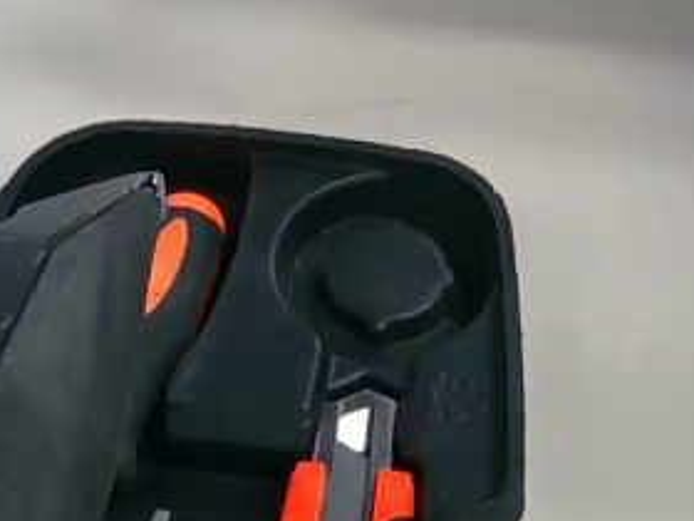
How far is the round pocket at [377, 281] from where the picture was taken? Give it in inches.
9.9 inches
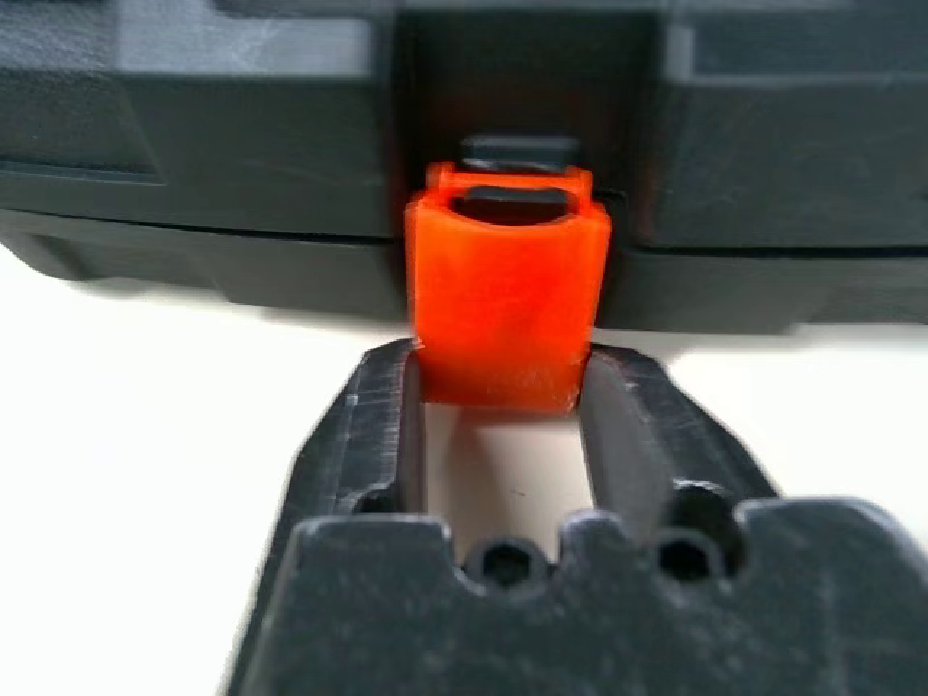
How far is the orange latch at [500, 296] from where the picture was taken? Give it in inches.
3.3 inches
